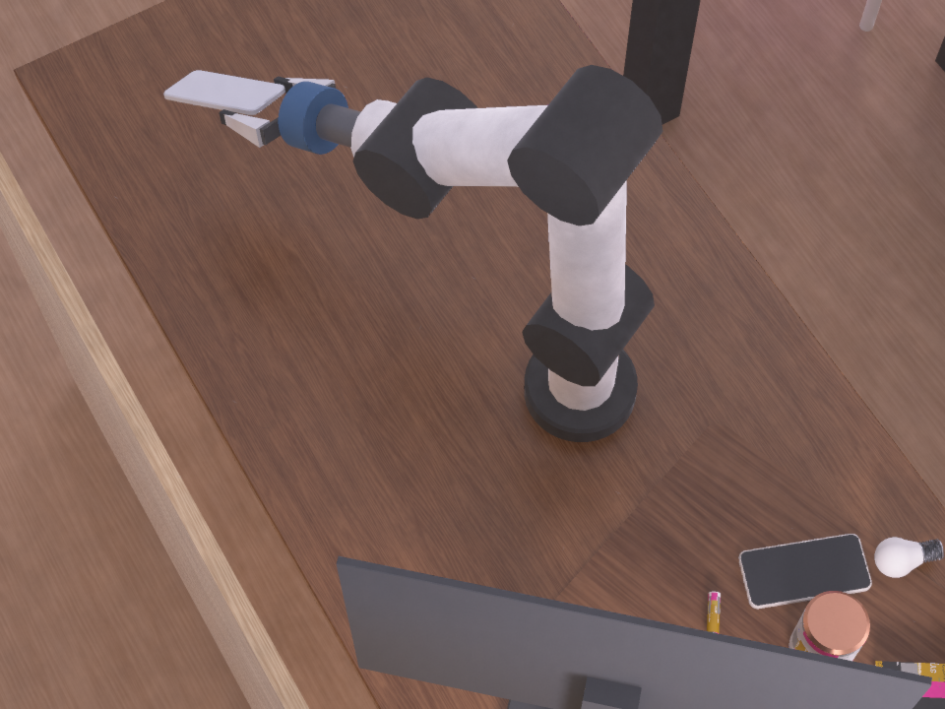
<question>I'd like the distance from the camera to the can @ [832, 626]. Measure in meters.</question>
<answer>Close to 1.94 metres.</answer>
<question>What's the depth of point [666, 308] in this frame, in meters?</question>
<answer>The depth is 2.25 metres.</answer>
<question>Depth reading at point [640, 606], in meters?</question>
<answer>Estimated at 2.07 metres.</answer>
